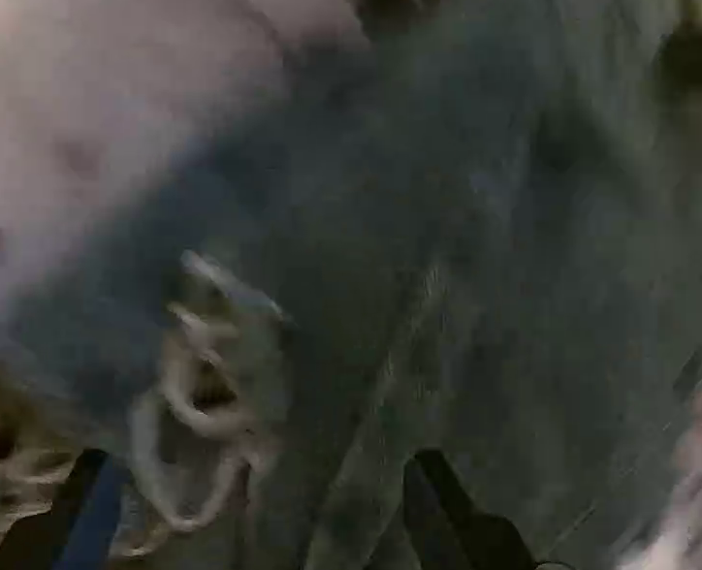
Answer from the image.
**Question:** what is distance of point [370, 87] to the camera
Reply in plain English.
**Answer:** I'd estimate 17.3 centimetres.

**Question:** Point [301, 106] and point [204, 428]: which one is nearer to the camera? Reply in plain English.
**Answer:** Point [204, 428] is closest.

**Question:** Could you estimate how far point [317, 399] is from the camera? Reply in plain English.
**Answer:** I'd estimate 15.5 centimetres.

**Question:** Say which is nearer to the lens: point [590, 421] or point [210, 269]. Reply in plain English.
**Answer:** Should be point [210, 269].

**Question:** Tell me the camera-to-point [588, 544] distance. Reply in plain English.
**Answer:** Estimated at 20.7 centimetres.

